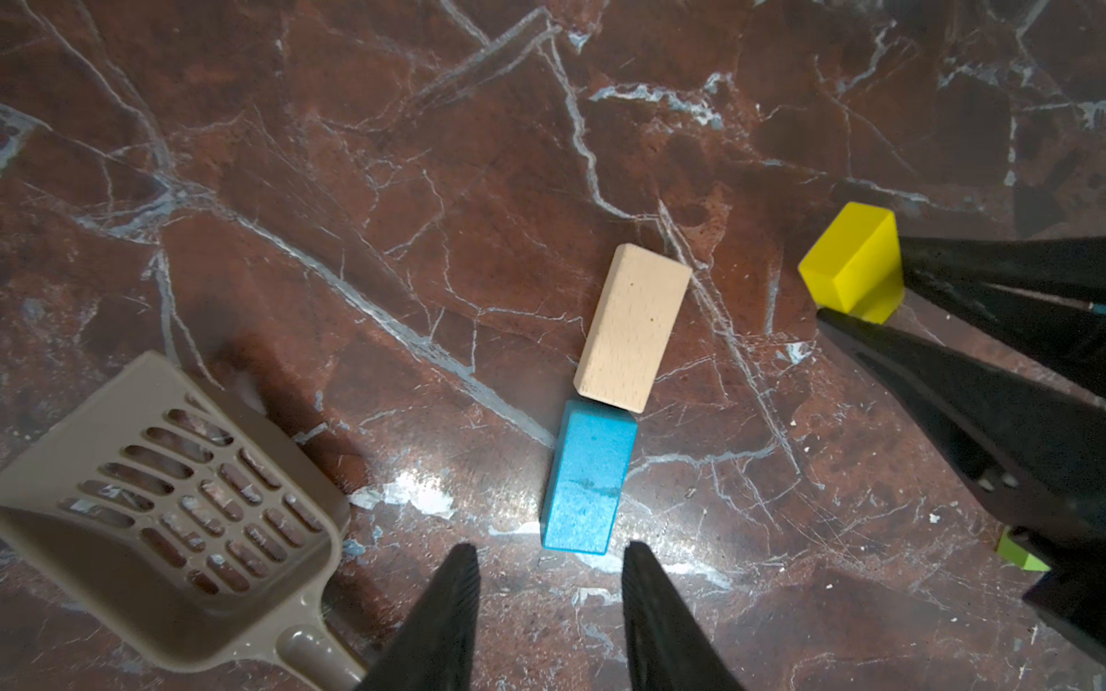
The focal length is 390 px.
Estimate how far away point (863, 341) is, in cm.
12.5
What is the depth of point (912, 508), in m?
0.202
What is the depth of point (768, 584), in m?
0.201
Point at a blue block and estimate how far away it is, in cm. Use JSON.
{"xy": [597, 428], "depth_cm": 15.9}
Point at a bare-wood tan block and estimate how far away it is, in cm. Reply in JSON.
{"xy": [647, 279], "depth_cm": 15.2}
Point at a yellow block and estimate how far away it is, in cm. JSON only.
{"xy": [850, 269], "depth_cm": 11.9}
